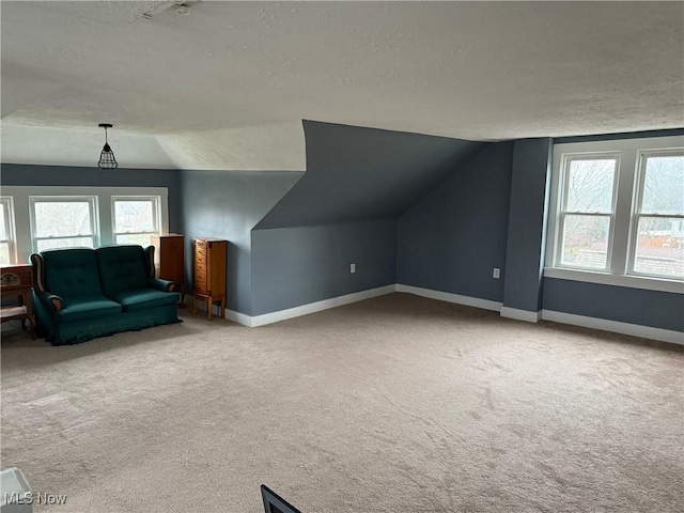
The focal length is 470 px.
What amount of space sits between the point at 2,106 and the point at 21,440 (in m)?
1.92

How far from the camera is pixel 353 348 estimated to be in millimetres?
4484

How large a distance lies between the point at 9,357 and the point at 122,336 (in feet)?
3.05

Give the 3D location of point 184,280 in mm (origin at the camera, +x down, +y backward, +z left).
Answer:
(299, -5895, 1959)

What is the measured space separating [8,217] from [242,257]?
2350mm

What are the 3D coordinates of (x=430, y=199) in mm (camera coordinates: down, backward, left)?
(-766, -6355, -1182)

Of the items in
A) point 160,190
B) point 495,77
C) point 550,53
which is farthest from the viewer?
point 160,190

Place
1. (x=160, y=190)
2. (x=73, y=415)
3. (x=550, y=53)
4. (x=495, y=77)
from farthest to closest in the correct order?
1. (x=160, y=190)
2. (x=73, y=415)
3. (x=495, y=77)
4. (x=550, y=53)

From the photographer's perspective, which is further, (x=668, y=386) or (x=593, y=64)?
(x=668, y=386)

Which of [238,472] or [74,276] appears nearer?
[238,472]

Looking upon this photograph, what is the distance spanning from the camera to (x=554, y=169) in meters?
5.23

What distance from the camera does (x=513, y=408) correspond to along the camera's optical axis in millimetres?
3326

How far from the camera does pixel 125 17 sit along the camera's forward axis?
1.54 meters

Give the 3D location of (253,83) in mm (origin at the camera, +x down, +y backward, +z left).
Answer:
(-897, -2465, 458)

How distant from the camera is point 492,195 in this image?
5.77m

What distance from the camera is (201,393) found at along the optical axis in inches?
138

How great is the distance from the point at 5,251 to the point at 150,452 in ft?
10.9

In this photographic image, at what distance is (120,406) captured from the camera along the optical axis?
328 cm

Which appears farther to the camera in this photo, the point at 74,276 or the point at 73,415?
the point at 74,276

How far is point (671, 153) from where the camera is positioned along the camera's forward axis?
4.56 m

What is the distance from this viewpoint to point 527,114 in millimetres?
3449

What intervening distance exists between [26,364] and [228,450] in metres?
2.30

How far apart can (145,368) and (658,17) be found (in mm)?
3973
